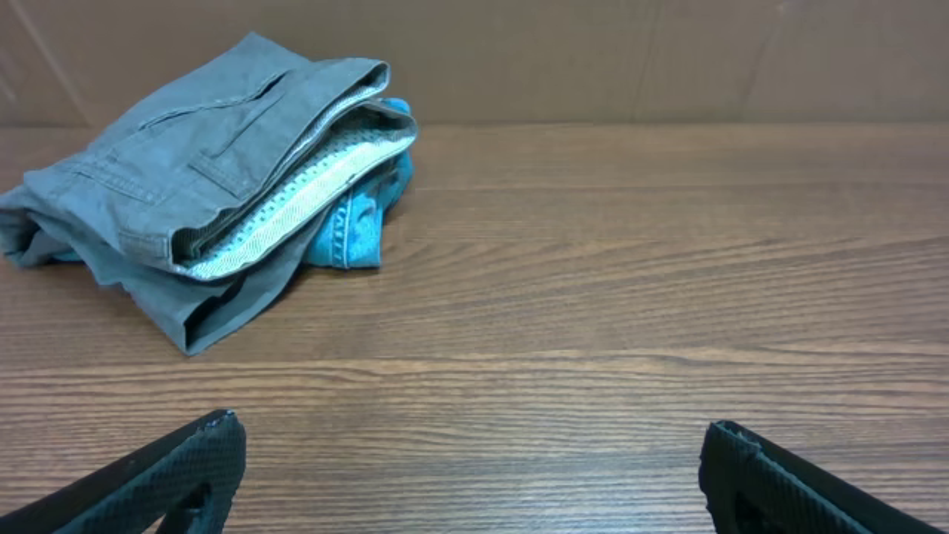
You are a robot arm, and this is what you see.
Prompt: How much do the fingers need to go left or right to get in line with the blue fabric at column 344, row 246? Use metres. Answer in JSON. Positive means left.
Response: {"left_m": 0.099}

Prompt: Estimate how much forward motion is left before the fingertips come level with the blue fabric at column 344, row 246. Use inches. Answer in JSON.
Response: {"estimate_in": 10.2}

